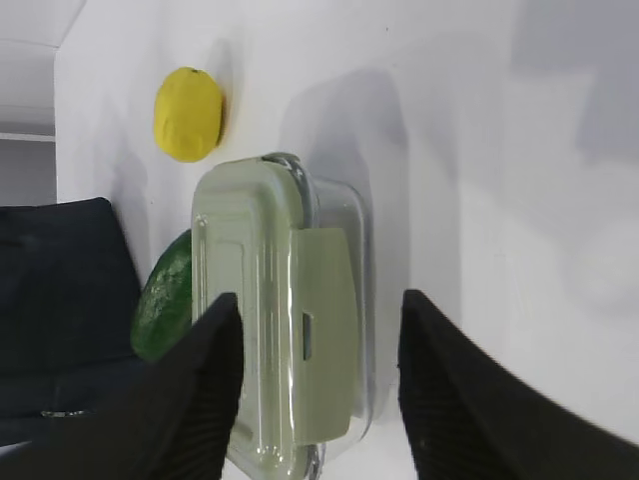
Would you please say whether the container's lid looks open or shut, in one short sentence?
The container's lid looks shut.
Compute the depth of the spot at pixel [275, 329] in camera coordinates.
About 19.4 cm.
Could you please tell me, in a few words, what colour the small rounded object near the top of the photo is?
Bright yellow
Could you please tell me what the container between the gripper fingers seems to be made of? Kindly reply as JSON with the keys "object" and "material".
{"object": "container", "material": "plastic"}
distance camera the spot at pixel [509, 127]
About 17.3 cm.
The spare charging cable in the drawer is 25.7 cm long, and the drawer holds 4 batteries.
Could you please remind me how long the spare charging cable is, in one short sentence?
The spare charging cable is 25.7 cm long.
